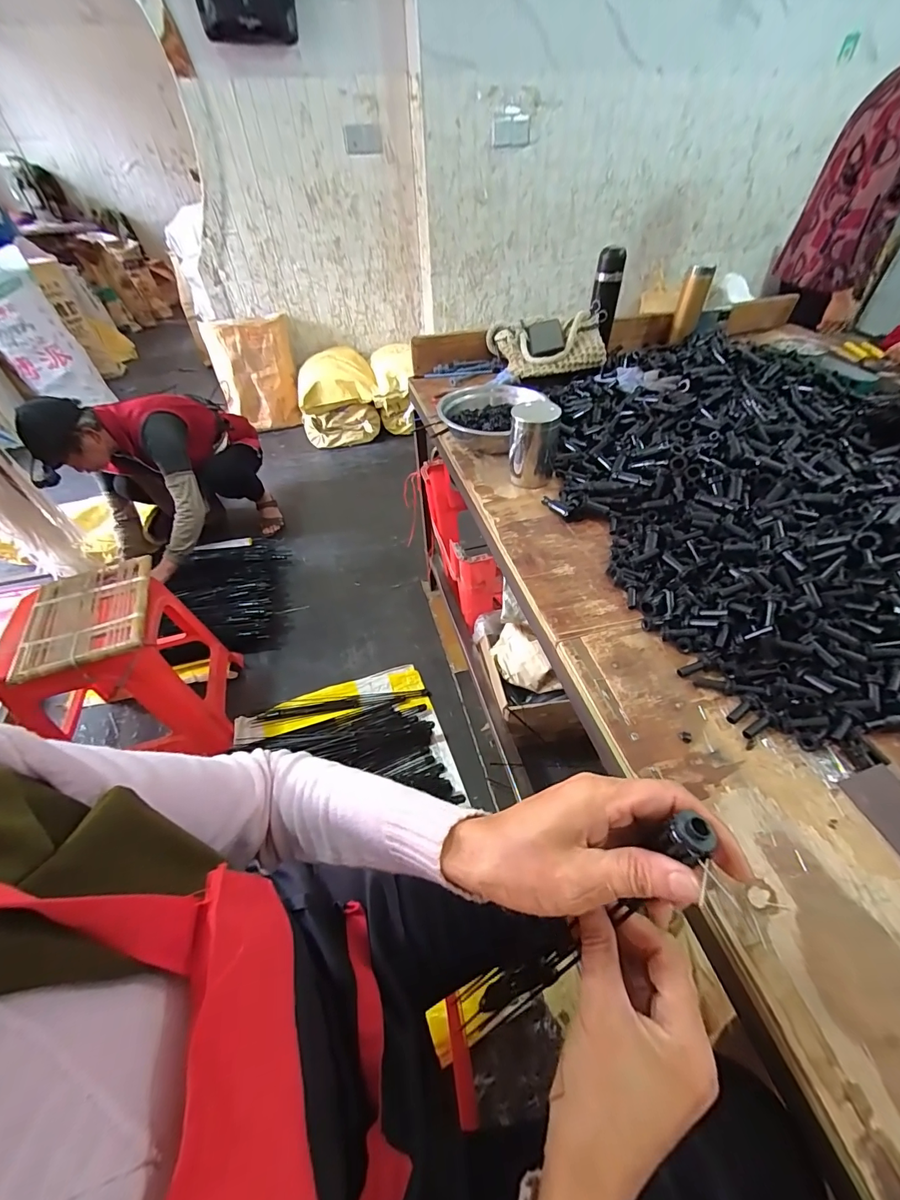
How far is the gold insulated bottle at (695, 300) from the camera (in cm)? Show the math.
Opposite edges: (703, 265), (676, 344)
True size ≈ 21.9 cm
Size in the image = √((703 - 676)² + (344 - 265)²) = 83 px
Focal length ≈ 430 px
Depth = focal length · true size / size in the image = 430 · 21.9 / 83 = 113.5 cm
